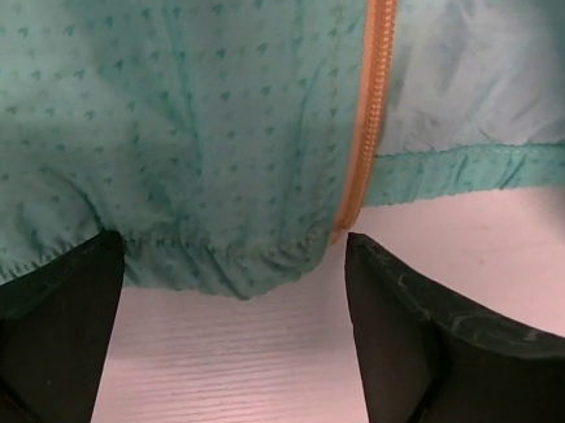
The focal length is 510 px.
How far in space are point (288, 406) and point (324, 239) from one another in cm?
9.0

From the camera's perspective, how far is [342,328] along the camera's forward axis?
185mm

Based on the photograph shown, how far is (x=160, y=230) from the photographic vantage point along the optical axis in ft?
0.46

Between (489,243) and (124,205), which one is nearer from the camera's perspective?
(124,205)

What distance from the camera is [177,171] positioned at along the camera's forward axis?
12.9 centimetres

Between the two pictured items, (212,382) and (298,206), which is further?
(212,382)

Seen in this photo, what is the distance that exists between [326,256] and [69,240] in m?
0.08

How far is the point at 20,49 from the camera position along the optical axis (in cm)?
10.7

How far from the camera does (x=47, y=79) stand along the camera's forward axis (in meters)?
0.11

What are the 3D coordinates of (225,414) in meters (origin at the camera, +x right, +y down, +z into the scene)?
(-0.023, 0.080, 0.204)

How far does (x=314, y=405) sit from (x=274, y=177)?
11.6 centimetres

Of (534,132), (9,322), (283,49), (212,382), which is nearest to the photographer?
(9,322)

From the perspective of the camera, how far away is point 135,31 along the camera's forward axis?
110 mm

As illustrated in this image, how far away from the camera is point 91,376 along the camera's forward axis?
0.383ft

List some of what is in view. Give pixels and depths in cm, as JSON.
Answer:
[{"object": "orange zipper tape", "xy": [369, 91], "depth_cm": 12.2}]

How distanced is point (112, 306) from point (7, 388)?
5.6 cm

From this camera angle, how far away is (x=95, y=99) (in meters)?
0.12

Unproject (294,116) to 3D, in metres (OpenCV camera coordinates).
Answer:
(0.003, -0.023, 0.124)
